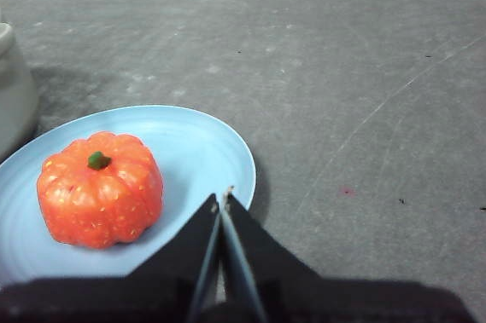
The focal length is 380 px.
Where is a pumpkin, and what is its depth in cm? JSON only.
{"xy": [99, 187], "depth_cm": 23.2}
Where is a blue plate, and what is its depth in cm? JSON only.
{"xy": [202, 156], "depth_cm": 32.5}
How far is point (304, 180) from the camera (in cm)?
30.2
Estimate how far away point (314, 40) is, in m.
0.52
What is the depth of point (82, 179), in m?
0.23
